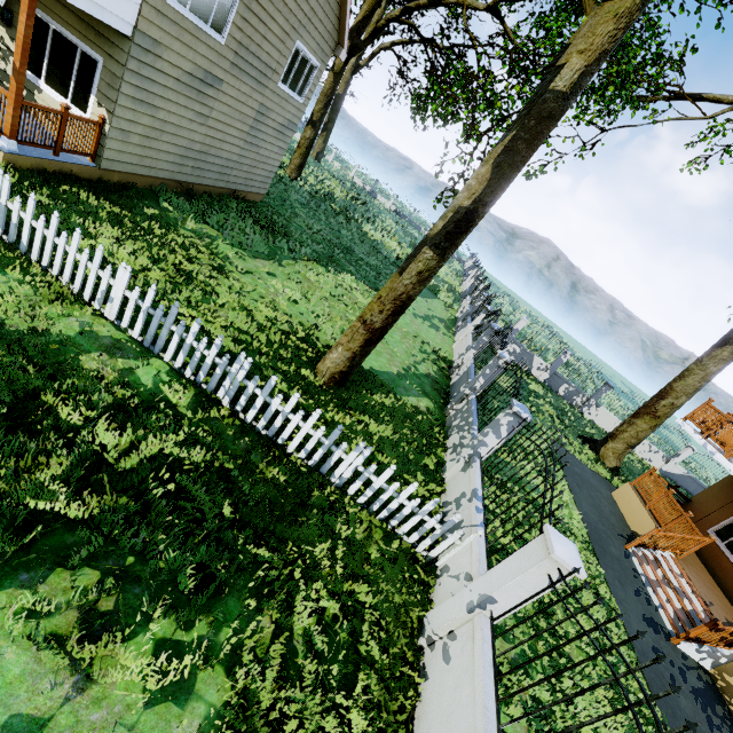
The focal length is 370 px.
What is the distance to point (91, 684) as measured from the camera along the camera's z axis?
3.07 m

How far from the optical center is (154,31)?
25.5ft

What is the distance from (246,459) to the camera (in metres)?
5.42

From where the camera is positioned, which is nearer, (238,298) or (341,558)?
(341,558)

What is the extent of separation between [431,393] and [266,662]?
836 centimetres

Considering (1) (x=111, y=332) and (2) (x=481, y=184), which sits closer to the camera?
(1) (x=111, y=332)

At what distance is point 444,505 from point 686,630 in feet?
25.2

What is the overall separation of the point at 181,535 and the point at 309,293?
825 centimetres

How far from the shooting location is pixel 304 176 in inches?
1029

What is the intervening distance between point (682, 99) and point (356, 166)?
1378 inches

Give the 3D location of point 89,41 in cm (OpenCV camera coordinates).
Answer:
(-585, -687, 775)

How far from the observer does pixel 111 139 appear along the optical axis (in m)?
8.51

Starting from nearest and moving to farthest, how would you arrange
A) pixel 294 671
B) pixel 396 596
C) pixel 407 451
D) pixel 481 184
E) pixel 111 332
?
pixel 294 671 → pixel 396 596 → pixel 111 332 → pixel 481 184 → pixel 407 451

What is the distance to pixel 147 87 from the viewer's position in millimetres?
8430

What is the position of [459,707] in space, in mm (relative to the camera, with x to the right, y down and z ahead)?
(980, 3577, 3848)

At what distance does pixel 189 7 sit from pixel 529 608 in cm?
1434

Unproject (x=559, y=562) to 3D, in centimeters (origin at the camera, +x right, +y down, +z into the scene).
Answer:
(205, 209, 390)

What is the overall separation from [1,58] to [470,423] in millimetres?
13695

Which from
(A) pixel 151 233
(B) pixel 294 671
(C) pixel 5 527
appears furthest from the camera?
(A) pixel 151 233

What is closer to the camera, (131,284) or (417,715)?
(417,715)

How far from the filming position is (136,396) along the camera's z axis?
17.1 feet

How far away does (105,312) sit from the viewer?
580 centimetres

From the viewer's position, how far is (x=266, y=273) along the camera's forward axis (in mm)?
10695
